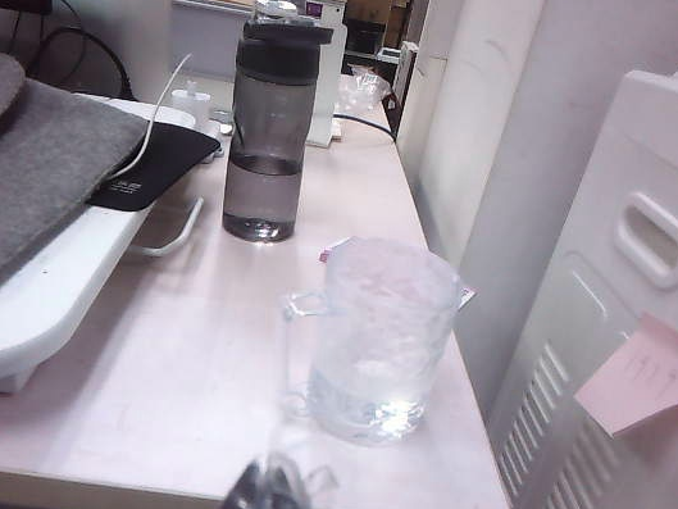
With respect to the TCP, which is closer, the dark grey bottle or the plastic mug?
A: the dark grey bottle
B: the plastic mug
B
